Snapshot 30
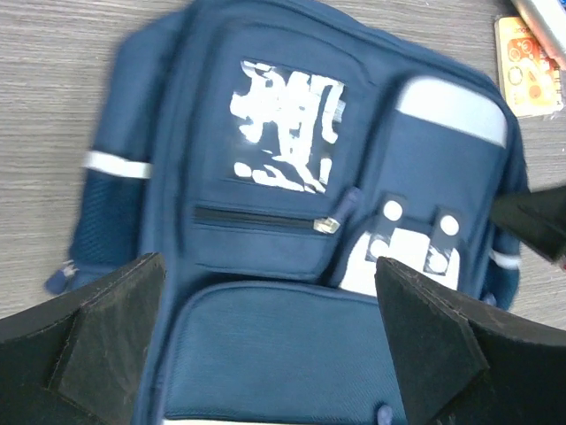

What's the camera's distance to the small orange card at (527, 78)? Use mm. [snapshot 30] ~420 mm
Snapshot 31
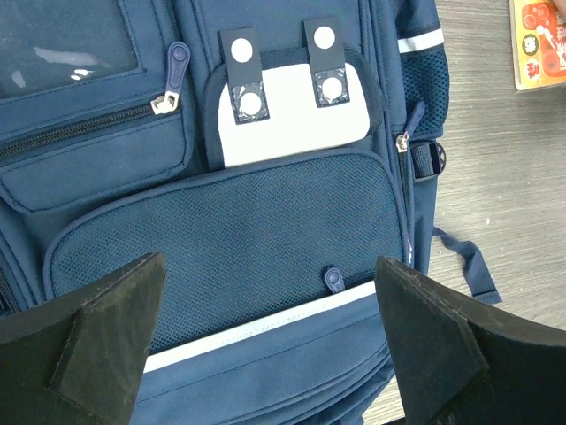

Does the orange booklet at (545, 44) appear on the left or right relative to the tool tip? right
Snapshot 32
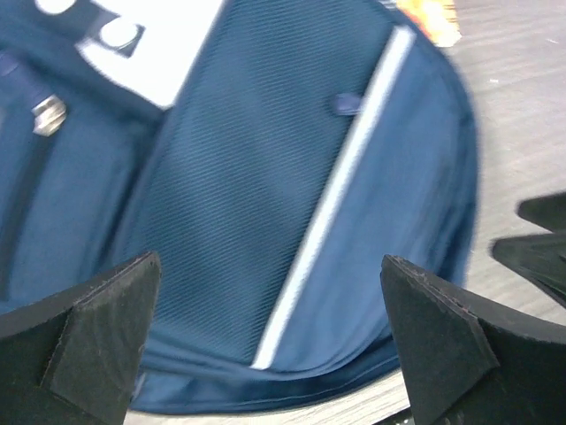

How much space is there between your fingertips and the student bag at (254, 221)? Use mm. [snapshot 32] ~79 mm
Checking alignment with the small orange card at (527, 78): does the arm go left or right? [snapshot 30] right
